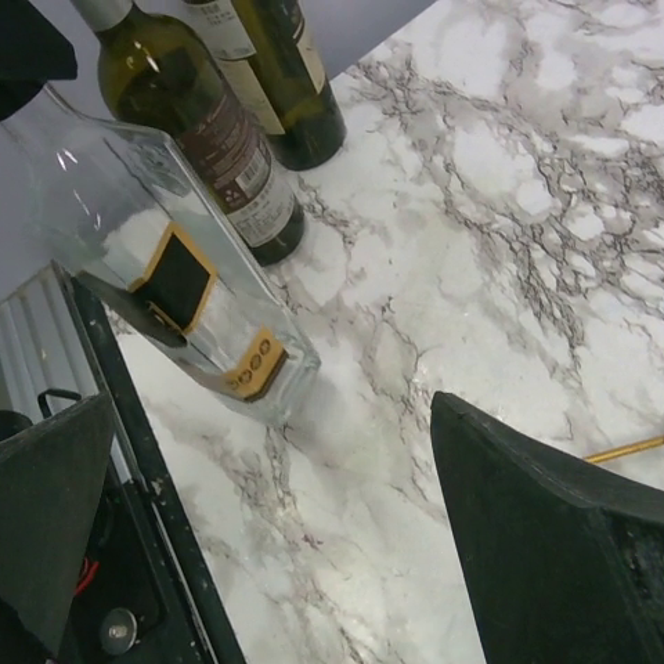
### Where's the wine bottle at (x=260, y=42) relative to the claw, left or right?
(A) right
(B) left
B

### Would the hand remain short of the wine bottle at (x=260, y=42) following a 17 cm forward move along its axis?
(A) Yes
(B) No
A

